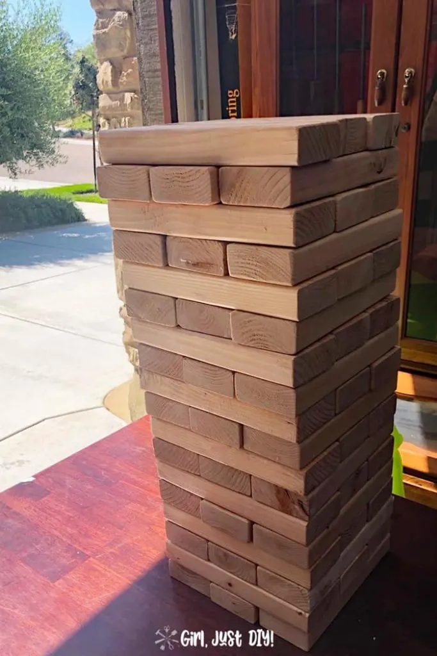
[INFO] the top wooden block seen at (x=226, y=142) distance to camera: 1030 millimetres.
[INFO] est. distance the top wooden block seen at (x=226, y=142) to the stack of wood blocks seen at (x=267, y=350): 241 millimetres.
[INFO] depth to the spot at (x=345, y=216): 1096 millimetres.
